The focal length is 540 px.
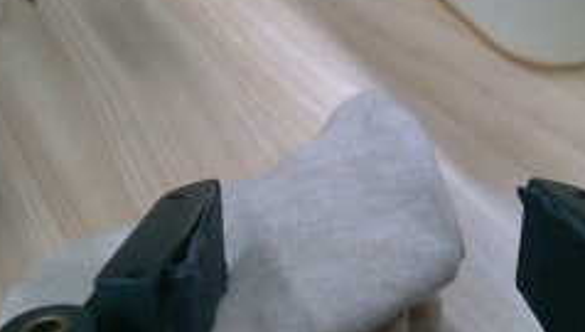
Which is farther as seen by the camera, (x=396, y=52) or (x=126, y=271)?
(x=396, y=52)

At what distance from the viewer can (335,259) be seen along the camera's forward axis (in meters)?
0.10

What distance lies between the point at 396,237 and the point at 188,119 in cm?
9.0

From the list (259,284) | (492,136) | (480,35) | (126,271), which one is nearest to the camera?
(126,271)

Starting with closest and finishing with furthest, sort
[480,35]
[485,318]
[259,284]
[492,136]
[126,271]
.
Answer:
[126,271] → [259,284] → [485,318] → [492,136] → [480,35]

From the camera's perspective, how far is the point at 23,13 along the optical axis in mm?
204

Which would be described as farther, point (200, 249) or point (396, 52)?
point (396, 52)

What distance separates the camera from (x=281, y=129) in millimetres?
162

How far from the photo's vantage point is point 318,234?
106mm

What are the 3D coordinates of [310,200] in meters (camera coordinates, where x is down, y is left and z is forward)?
(0.007, -0.004, 0.110)

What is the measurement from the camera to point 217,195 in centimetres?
9.4

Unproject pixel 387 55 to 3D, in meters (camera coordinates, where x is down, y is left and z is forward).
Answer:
(-0.036, -0.031, 0.173)

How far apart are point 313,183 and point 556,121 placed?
85 mm

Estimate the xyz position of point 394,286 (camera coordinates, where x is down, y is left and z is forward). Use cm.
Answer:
(2.3, -1.9, 10.0)

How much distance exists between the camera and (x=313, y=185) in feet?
0.36

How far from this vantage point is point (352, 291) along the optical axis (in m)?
0.10

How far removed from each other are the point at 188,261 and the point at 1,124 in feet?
0.44

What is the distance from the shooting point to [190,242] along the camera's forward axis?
0.248 ft

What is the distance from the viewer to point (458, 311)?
0.418 ft

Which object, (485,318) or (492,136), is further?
(492,136)

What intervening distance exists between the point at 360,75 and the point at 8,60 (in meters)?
0.12

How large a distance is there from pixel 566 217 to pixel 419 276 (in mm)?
30

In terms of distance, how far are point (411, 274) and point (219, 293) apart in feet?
0.12
